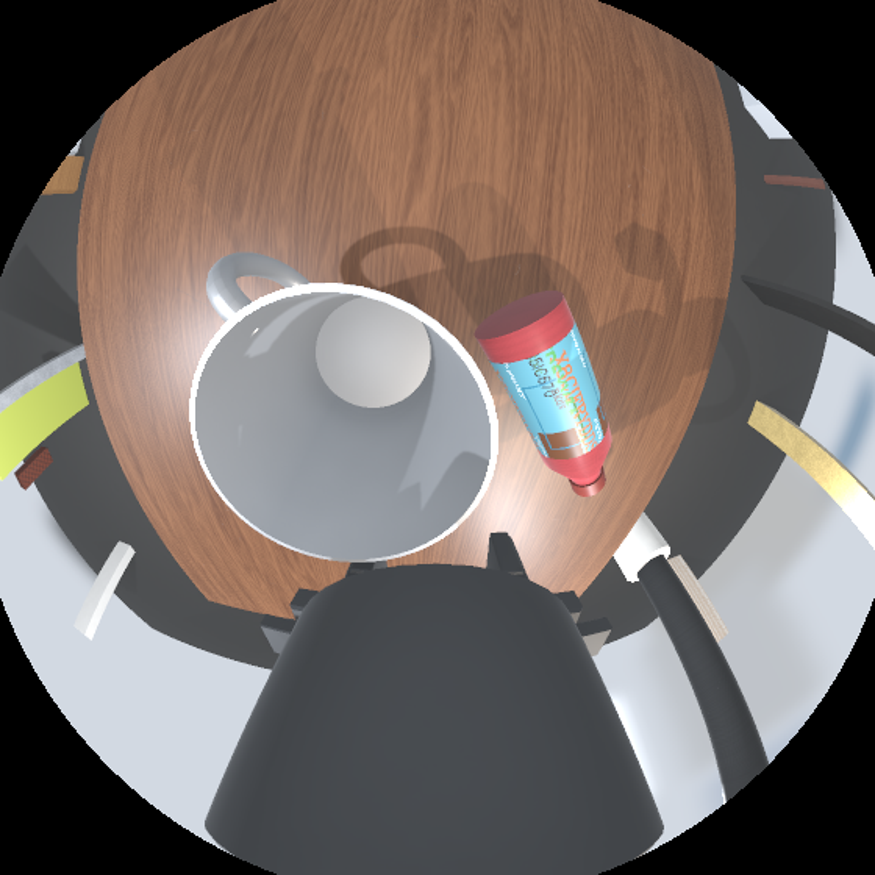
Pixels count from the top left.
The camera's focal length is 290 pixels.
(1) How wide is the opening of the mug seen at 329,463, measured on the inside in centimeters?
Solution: 8.4 cm
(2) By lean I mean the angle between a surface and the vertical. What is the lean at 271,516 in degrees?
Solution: 3°
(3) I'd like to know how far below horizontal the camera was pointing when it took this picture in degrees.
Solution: 59°
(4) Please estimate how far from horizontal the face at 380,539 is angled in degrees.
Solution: 87°
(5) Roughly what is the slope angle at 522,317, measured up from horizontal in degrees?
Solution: 90°
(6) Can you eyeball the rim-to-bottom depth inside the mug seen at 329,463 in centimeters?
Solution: 10.9 cm
